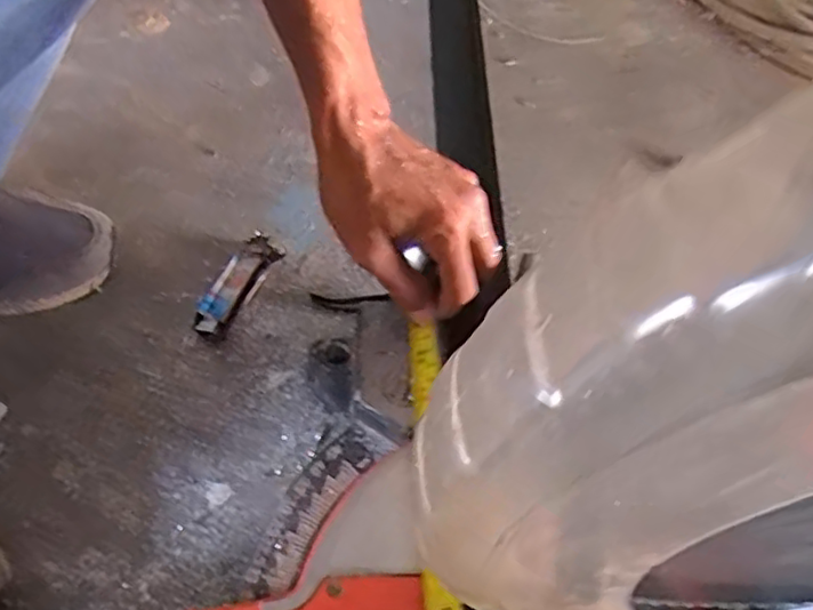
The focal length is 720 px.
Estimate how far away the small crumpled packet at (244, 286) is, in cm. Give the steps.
Endpoints: (269, 238), (198, 334)
True size ≈ 9.7 cm
Size in the image = √((269 − 198)² + (334 − 238)²) = 119 px
Distance from the camera = focal length × true size ÷ size in the image = 720 × 9.7 ÷ 119 = 58.7 cm
